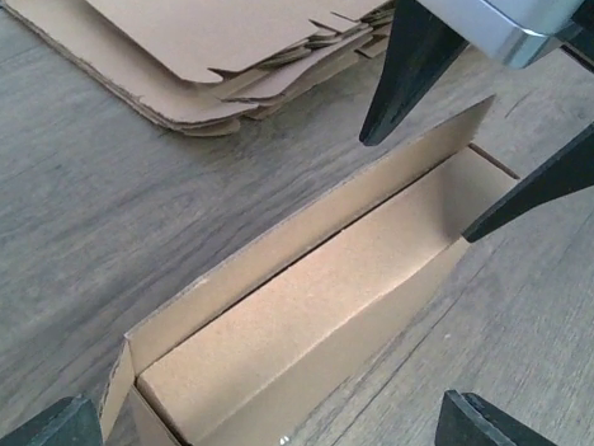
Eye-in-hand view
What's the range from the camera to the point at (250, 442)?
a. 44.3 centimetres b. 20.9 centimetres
b
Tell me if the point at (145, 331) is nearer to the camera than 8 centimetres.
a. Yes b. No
b
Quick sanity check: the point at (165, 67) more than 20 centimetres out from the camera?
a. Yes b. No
a
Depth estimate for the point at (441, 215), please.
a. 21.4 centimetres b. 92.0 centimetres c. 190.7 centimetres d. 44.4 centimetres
a
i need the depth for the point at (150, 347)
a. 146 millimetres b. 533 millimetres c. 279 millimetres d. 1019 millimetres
a
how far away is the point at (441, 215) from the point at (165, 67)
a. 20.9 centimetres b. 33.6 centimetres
b
